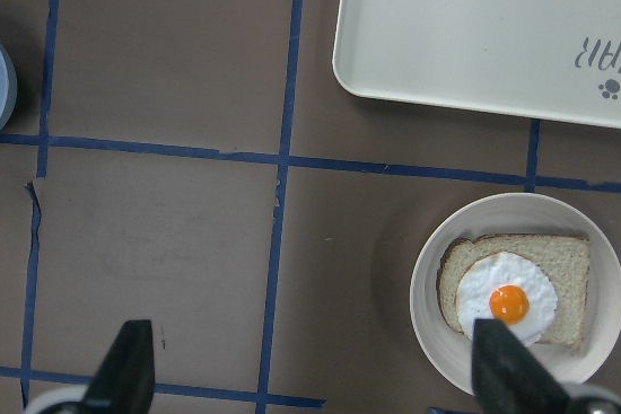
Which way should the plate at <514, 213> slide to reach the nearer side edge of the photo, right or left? Right
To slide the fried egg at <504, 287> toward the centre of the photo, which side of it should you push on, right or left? Right
